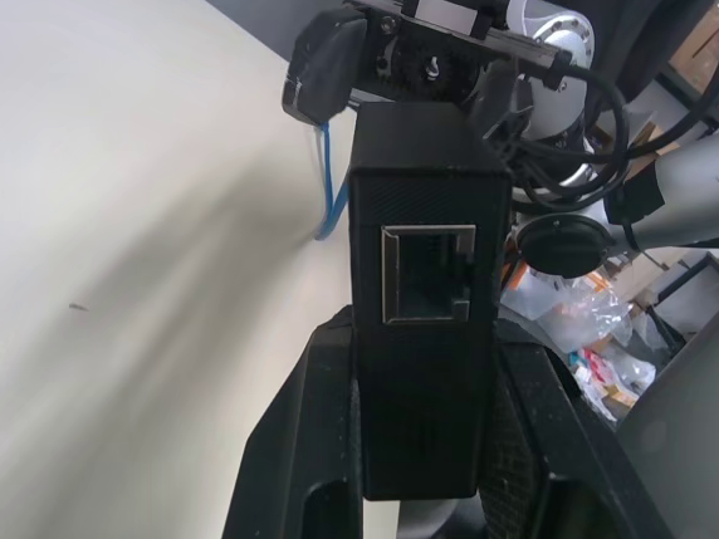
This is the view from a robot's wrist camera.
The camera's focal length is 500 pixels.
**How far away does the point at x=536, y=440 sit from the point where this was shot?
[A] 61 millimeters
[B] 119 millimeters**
A

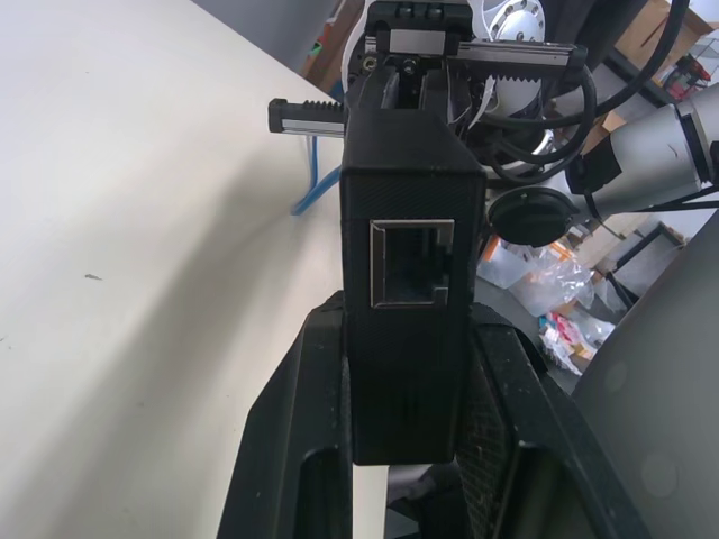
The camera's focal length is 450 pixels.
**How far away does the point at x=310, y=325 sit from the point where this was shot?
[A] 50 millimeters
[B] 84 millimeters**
B

